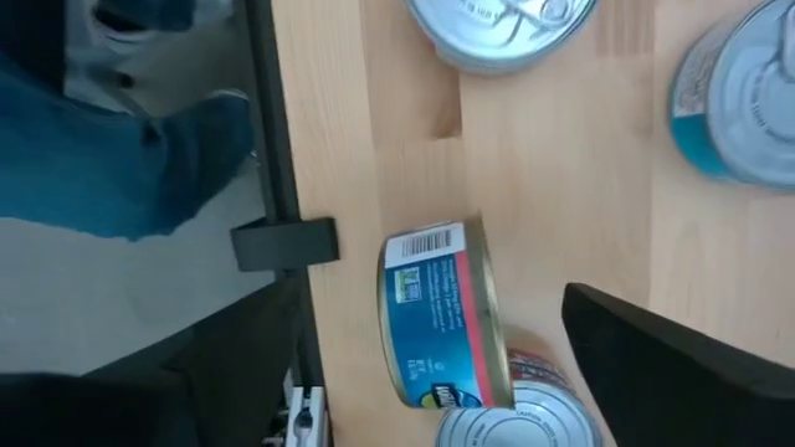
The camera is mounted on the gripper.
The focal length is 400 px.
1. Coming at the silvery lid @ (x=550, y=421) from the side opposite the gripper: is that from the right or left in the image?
Right
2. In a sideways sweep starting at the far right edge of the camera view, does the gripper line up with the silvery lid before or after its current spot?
Before
